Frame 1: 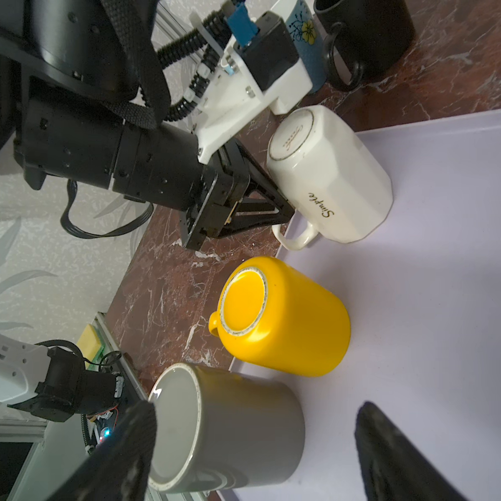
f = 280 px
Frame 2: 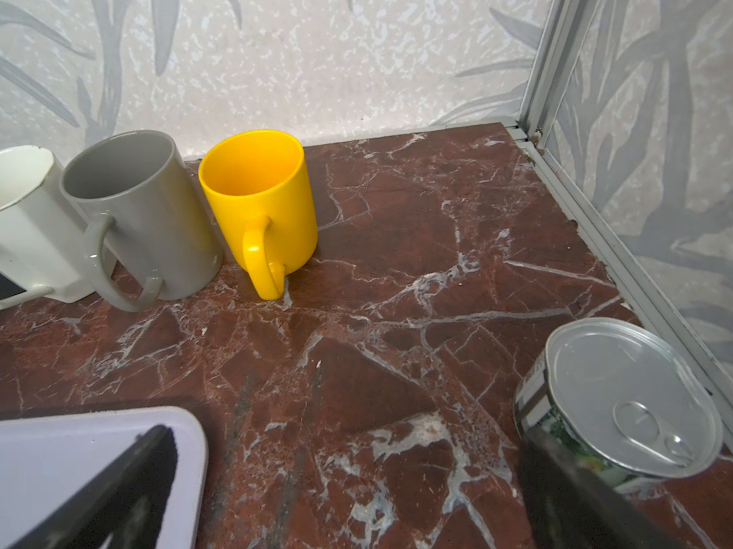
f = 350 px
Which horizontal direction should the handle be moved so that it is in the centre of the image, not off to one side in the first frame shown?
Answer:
left
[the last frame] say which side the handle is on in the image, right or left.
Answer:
left
